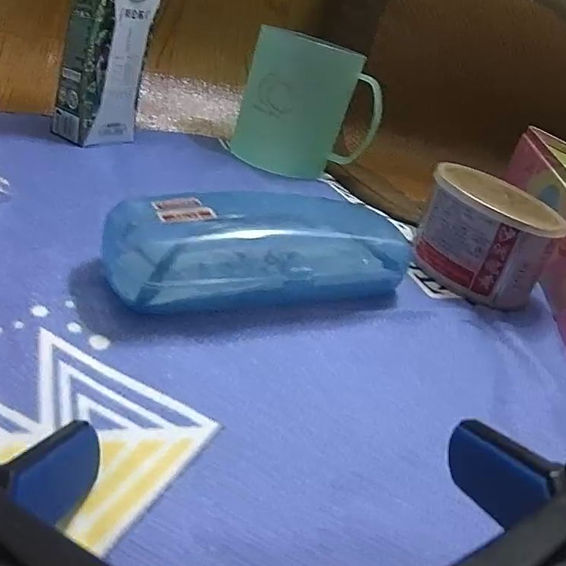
If the camera were pointing due south, would the small can at column 487, row 238 be west or east of the green mug at column 306, row 110? Answer: west
Suppose the milk carton at column 110, row 57 gets nudged to the left in the picture; would it end up more centred? Answer: no
If a spotlight crossed the photo starting at the left edge, would it light the milk carton at column 110, row 57 before or after lighting the centre? Answer: before
Which direction, left or right, would the small can at column 487, row 238 need to go to end up on the other side of the green mug at column 306, row 110 as seen by the camera? Answer: left
